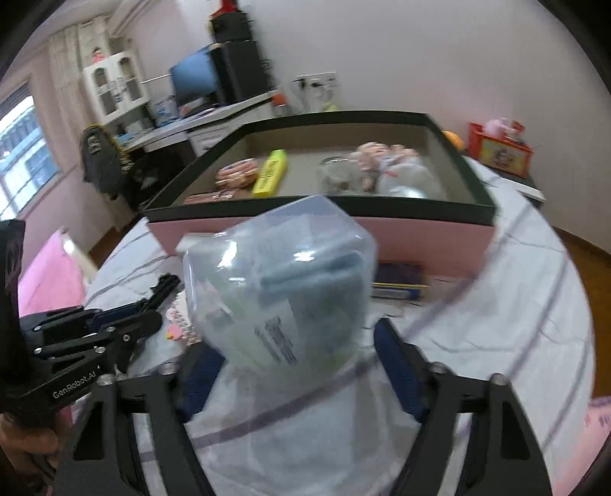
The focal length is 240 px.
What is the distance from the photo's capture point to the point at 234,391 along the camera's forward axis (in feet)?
0.38

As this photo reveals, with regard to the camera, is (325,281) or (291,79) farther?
(291,79)

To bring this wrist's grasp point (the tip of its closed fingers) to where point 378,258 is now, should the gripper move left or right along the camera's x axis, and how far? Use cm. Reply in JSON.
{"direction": "right", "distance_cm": 4.9}

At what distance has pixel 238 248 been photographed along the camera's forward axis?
3.13 inches

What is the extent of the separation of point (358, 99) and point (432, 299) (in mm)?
1321

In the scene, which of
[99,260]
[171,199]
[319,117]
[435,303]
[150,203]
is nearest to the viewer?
[435,303]

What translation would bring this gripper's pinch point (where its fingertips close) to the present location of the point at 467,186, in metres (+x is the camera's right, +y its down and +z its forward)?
(0.123, -0.092, 0.007)

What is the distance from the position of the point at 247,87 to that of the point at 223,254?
4.351 ft

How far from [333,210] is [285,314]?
0.137 feet

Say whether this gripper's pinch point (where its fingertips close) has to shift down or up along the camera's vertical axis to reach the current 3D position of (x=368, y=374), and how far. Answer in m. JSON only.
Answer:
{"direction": "down", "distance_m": 0.024}

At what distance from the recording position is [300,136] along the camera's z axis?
0.31 metres

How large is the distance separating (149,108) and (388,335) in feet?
8.72

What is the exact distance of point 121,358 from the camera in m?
0.12

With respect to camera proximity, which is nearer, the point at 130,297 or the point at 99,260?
the point at 130,297

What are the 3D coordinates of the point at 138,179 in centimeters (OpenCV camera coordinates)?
(-118.7, -60.3, 134.6)

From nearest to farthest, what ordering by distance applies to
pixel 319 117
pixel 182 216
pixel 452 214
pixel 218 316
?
1. pixel 218 316
2. pixel 452 214
3. pixel 182 216
4. pixel 319 117

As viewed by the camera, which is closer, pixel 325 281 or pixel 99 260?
pixel 325 281

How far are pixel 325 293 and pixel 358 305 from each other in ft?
0.06

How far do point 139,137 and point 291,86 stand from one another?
1.47 meters

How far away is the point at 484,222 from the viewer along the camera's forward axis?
4.10 inches

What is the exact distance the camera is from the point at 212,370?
8.4 centimetres

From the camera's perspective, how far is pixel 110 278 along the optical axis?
210 mm

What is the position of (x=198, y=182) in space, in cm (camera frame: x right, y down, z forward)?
(-12.1, -9.3, 24.9)

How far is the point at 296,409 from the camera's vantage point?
10.5 centimetres

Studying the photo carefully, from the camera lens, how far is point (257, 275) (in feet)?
0.23

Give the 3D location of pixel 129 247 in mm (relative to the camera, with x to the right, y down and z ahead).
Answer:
(-221, -18, 243)

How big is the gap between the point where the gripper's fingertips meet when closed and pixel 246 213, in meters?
0.08
